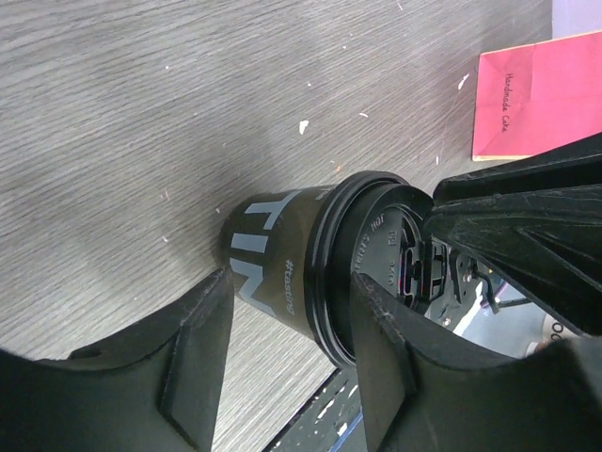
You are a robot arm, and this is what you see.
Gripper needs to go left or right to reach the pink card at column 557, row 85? right
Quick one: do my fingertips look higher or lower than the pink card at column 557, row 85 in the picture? lower
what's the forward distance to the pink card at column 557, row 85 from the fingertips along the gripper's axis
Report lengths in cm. ~26.5 cm
